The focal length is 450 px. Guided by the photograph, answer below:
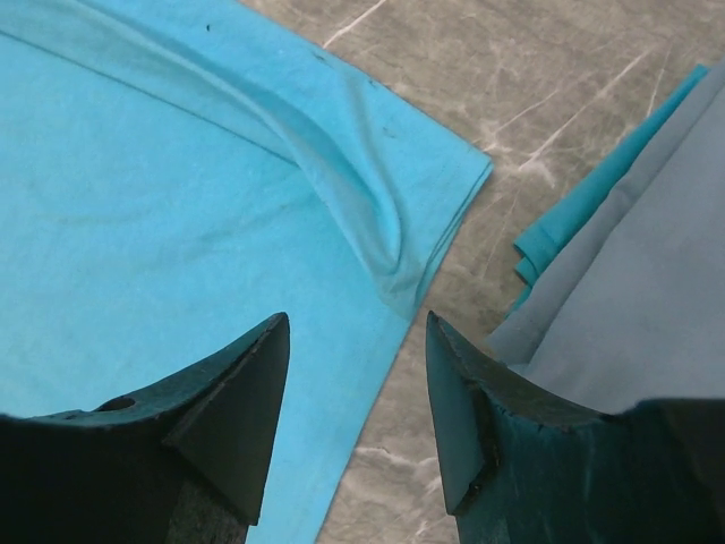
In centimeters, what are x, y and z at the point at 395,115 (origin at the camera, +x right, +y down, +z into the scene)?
(1.3, -8.4, 24.2)

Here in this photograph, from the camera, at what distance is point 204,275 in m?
0.243

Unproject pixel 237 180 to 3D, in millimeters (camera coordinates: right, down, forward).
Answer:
(-72, -48, 239)

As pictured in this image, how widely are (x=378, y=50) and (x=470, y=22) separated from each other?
0.175 ft

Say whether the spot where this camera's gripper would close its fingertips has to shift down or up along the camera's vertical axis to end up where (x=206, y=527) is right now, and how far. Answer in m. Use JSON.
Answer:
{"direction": "down", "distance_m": 0.028}

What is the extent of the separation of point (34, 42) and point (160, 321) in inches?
6.05

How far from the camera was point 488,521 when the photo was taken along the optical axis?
0.075 metres

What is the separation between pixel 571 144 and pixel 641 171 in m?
0.047

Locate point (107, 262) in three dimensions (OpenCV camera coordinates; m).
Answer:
(-0.142, -0.004, 0.237)

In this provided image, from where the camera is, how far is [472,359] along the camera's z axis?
0.102 meters

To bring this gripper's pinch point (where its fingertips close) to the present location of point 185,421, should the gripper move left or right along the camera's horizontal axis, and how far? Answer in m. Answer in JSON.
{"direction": "left", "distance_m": 0.024}

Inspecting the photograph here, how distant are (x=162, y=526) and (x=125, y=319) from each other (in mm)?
203

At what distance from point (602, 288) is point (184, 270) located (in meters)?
0.209

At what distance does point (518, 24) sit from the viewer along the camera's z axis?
0.802ft

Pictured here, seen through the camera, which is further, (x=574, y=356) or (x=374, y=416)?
(x=374, y=416)

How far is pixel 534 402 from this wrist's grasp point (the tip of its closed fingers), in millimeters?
80

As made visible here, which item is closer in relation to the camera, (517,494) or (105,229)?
(517,494)

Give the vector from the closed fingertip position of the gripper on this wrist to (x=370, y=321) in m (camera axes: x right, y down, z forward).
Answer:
(0.005, 0.011, 0.105)

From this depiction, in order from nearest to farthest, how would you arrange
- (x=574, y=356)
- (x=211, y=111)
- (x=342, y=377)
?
(x=574, y=356)
(x=211, y=111)
(x=342, y=377)

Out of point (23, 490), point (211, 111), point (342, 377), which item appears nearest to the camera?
point (23, 490)

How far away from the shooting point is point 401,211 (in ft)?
0.818

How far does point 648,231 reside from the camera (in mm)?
201

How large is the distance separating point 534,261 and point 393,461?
0.144 metres

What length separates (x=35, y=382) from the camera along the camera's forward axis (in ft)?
0.791

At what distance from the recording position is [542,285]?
21.3cm

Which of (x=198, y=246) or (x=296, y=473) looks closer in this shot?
(x=198, y=246)

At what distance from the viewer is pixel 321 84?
235mm
